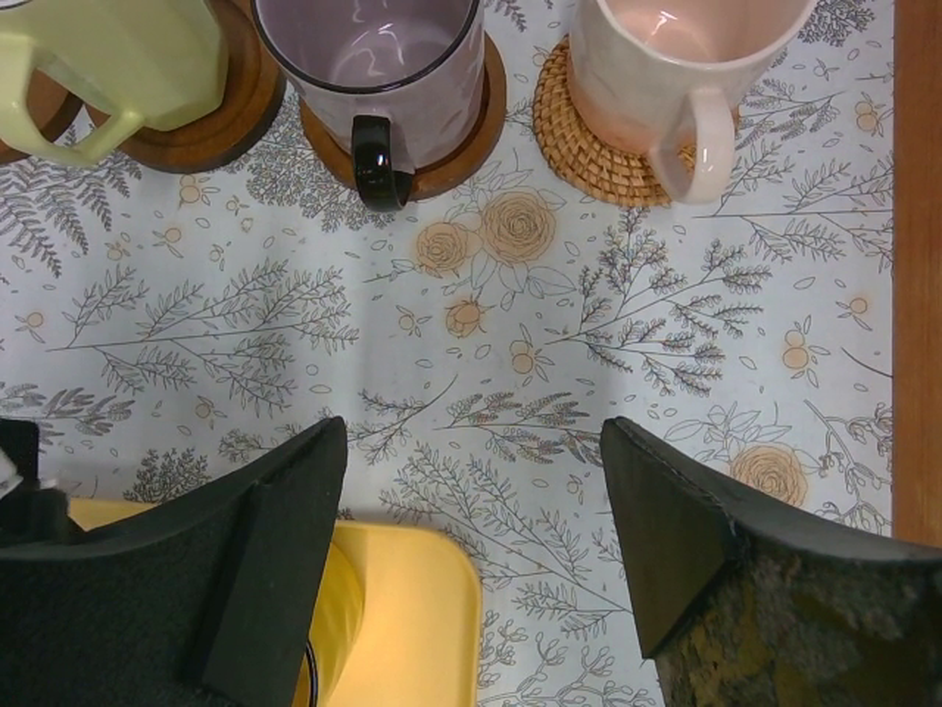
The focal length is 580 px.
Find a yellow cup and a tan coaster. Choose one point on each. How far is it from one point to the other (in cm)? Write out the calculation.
Yellow cup: at (339, 610), depth ≈ 25.5 cm
Tan coaster: at (610, 176), depth ≈ 29.6 cm
Difference in the image plane ≈ 24.3 cm
Depth difference = 29.6 - 25.5 = 4.1 cm
Total distance = sqrt(difference in the image plane^2 + depth difference^2) = sqrt(24.3^2 + 4.1^2) = 24.6 cm
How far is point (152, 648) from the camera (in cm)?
6.3
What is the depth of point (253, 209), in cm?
30.9
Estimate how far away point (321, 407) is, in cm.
30.0
